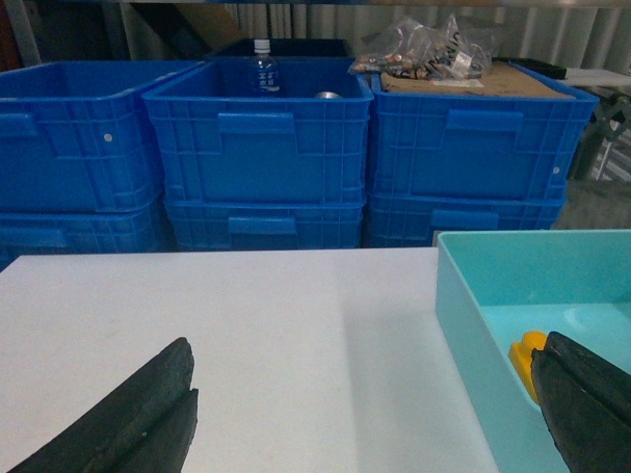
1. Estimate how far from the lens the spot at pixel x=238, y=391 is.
39.3 cm
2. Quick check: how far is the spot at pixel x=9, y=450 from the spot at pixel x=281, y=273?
32.3 cm
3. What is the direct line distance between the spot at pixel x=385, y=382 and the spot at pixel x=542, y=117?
44.6 cm
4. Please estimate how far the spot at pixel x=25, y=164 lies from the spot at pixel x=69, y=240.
11.7 cm
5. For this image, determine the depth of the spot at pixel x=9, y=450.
34.7 cm
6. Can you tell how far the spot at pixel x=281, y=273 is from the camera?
56.6 cm
